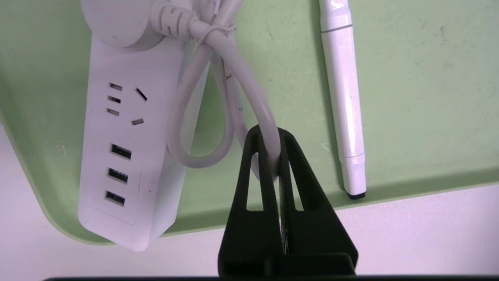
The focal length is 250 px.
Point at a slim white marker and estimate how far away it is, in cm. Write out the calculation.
Location: (344, 101)
Edge pixels: (331, 100), (359, 97)
Apparent size = √((359 - 331)² + (100 - 97)²) = 28 px
True size ≈ 1.7 cm
Distance = focal length × true size / apparent size = 250 × 1.7 / 28 = 15.2 cm
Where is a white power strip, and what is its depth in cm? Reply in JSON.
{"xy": [116, 156], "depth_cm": 16.6}
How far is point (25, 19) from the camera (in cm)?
13.6
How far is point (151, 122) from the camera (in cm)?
15.7
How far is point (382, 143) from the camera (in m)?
0.183
